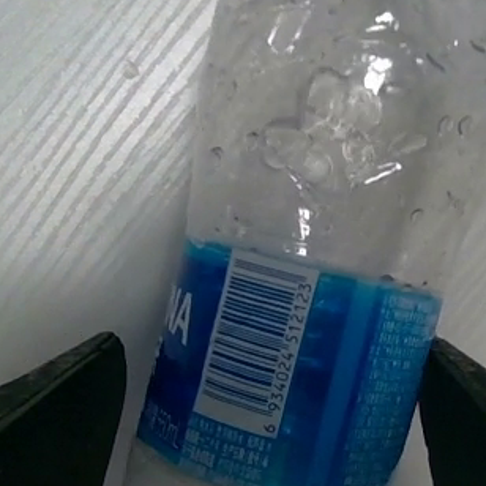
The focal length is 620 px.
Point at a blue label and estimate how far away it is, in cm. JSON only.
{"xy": [283, 387], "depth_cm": 11.6}
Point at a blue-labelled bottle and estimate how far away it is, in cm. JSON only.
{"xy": [360, 92], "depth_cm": 12.9}
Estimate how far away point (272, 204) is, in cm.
12.2
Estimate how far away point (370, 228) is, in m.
0.125
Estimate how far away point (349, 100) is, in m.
0.128
